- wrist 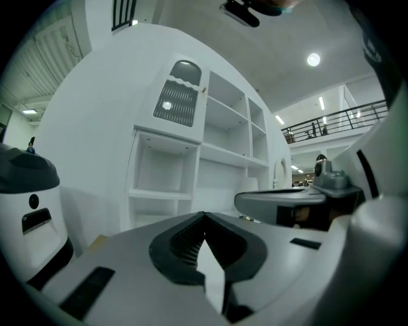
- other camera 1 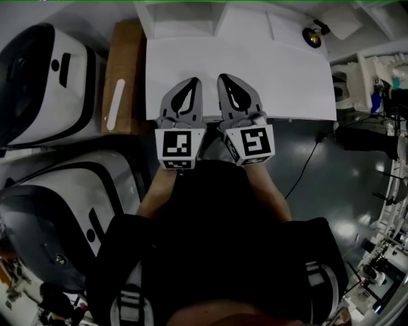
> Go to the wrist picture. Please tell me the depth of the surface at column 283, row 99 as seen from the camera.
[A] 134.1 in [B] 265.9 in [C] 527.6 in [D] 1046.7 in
A
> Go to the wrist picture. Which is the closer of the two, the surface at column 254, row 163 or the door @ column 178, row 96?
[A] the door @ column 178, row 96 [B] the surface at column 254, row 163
A
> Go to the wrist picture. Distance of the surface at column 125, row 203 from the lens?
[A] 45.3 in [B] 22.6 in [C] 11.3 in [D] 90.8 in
C
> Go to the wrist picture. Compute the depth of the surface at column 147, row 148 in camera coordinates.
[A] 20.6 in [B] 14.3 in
A
